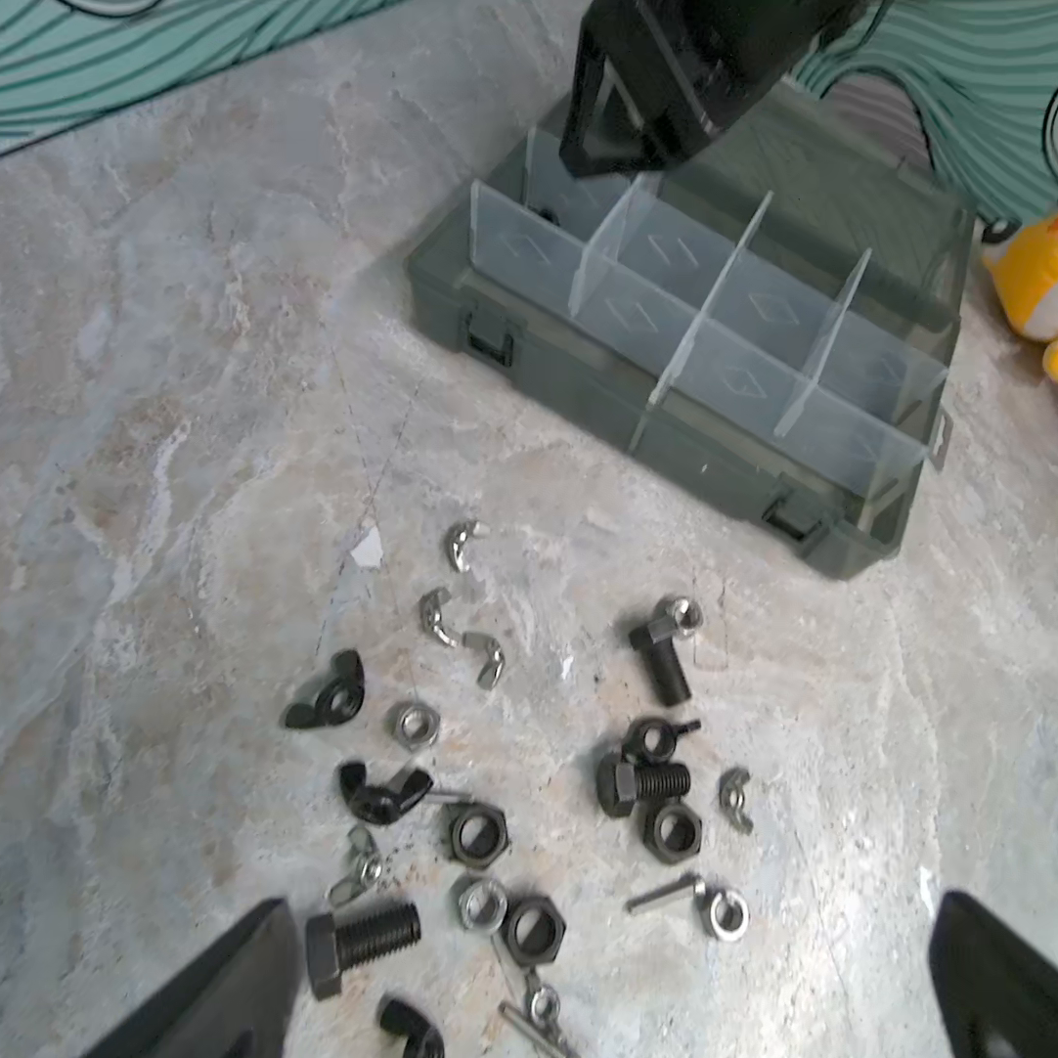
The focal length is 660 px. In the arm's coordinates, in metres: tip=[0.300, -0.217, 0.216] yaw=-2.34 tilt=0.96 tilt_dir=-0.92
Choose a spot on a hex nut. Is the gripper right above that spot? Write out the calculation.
Hex nut: pixel (477, 820)
Spot straight below the gripper: (521, 908)
Gap right in the picture ≈ -0.020 m
Gap up in the picture ≈ 0.032 m
Picture right, in the arm's axes = (cos(yaw), sin(yaw)) = (cos(-2.34), sin(-2.34)) = (-0.696, -0.718)
Picture up, in the arm's axes = (-sin(yaw), cos(yaw)) = (0.718, -0.696)
Move = gap right × picture right + gap up × picture up = -0.020 × (-0.696, -0.718) + 0.032 × (0.718, -0.696) = (0.037, -0.008) m
New position = tip + move = (0.300, -0.217) + (0.037, -0.008) = (0.337, -0.225) m
Distance to move = √(0.037² + (-0.008)²) = 0.038 m
Lined up (within 0.02 m)? 0.038 ≥ 0.02, so no
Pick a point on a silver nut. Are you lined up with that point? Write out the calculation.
Silver nut: pixel (477, 899)
Spot straight below the gripper: (521, 908)
Gap right in the picture ≈ -0.018 m
Gap up in the picture ≈ 0.004 m
Picture right, in the arm's axes = (cos(yaw), sin(yaw)) = (cos(-2.34), sin(-2.34)) = (-0.696, -0.718)
Picture up, in the arm's axes = (-sin(yaw), cos(yaw)) = (0.718, -0.696)
Move = gap right × picture right + gap up × picture up = -0.018 × (-0.696, -0.718) + 0.004 × (0.718, -0.696) = (0.015, 0.010) m
New position = tip + move = (0.300, -0.217) + (0.015, 0.010) = (0.315, -0.207) m
Distance to move = √(0.015² + 0.010²) = 0.018 m
Lined up (within 0.02 m)? 0.018 < 0.02, so yes
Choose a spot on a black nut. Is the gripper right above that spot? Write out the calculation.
Black nut: pixel (536, 927)
Spot straight below the gripper: (521, 908)
Gap right in the picture ≈ 0.008 m
Gap up in the picture ≈ -0.006 m
Picture right, in the arm's axes = (cos(yaw), sin(yaw)) = (cos(-2.34), sin(-2.34)) = (-0.696, -0.718)
Picture up, in the arm's axes = (-sin(yaw), cos(yaw)) = (0.718, -0.696)
Move = gap right × picture right + gap up × picture up = 0.008 × (-0.696, -0.718) + (-0.006) × (0.718, -0.696) = (-0.010, -0.002) m
New position = tip + move = (0.300, -0.217) + (-0.010, -0.002) = (0.290, -0.219) m
Distance to move = √((-0.010)² + (-0.002)²) = 0.010 m
Lined up (within 0.02 m)? 0.010 < 0.02, so yes
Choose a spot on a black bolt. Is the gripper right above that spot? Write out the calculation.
Black bolt: pixel (634, 784)
Spot straight below the gripper: (521, 908)
Gap right in the picture ≈ 0.046 m
Gap up in the picture ≈ 0.045 m
Picture right, in the arm's axes = (cos(yaw), sin(yaw)) = (cos(-2.34), sin(-2.34)) = (-0.696, -0.718)
Picture up, in the arm's axes = (-sin(yaw), cos(yaw)) = (0.718, -0.696)
Move = gap right × picture right + gap up × picture up = 0.046 × (-0.696, -0.718) + 0.045 × (0.718, -0.696) = (0.000, -0.064) m
New position = tip + move = (0.300, -0.217) + (0.000, -0.064) = (0.300, -0.281) m
Distance to move = √(0.000² + (-0.064)²) = 0.064 m
Lined up (within 0.02 m)? 0.064 ≥ 0.02, so no
